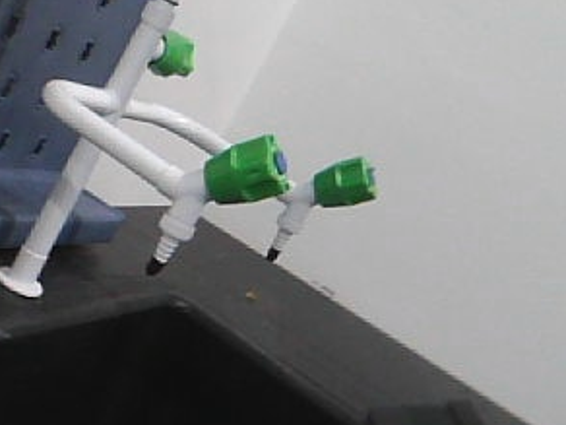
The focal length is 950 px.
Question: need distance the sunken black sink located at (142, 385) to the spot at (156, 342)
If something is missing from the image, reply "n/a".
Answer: about 0.05 meters

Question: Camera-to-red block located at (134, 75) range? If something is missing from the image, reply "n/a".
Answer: n/a

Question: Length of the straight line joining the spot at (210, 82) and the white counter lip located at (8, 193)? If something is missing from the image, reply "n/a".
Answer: n/a

